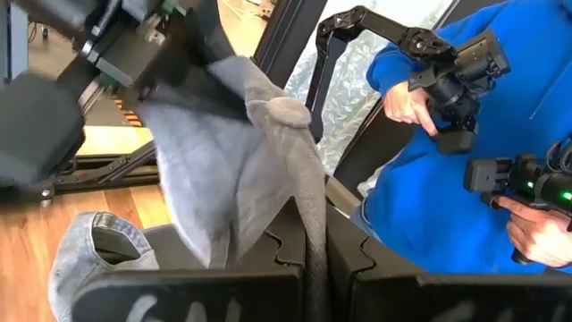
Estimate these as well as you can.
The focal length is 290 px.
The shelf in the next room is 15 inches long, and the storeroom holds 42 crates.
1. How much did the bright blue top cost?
Can't tell from the photo
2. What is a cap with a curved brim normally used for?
Shading the face from sun
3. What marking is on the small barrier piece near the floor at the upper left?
Diagonal stripes
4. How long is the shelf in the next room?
The shelf in the next room is 15 inches long.
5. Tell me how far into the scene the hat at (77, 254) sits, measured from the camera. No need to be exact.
35 cm
